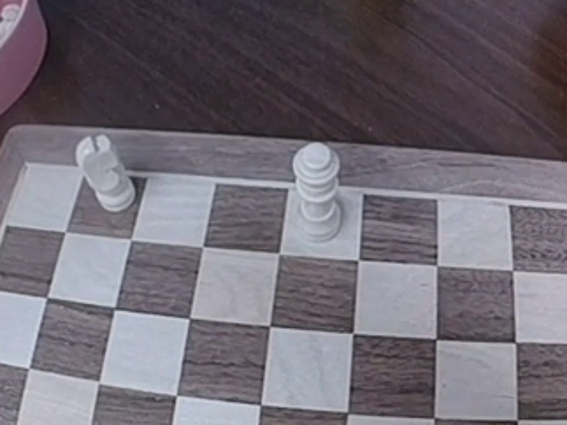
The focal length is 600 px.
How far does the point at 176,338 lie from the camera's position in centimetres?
21.7

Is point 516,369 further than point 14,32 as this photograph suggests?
No

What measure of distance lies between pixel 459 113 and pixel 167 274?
0.164m

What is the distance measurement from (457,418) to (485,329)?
0.118 ft

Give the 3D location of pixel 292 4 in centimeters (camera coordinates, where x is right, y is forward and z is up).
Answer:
(0.4, 33.4, 12.1)

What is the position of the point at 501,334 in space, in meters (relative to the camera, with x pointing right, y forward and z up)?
(0.081, 0.209, -0.046)

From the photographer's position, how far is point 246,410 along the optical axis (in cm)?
20.3

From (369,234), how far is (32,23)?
0.224 m

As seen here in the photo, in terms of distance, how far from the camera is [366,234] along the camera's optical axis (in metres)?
0.233

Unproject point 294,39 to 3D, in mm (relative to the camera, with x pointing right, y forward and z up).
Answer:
(5, 320, 95)

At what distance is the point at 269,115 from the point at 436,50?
10.0 cm

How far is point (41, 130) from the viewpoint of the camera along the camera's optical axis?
270mm

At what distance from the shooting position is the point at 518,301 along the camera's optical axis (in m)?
0.215

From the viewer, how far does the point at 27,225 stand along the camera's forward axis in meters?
0.245

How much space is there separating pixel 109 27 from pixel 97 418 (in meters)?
0.231

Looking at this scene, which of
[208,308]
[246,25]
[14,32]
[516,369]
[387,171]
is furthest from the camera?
[246,25]

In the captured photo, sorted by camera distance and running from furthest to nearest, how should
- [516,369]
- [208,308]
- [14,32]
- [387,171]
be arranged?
[14,32]
[387,171]
[208,308]
[516,369]

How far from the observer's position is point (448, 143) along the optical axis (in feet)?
0.921

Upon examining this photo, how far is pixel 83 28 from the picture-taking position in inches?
13.28

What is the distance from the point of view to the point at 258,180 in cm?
24.9

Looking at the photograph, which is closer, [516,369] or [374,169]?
[516,369]

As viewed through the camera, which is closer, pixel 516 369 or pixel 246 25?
pixel 516 369

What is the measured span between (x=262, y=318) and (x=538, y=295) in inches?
4.19
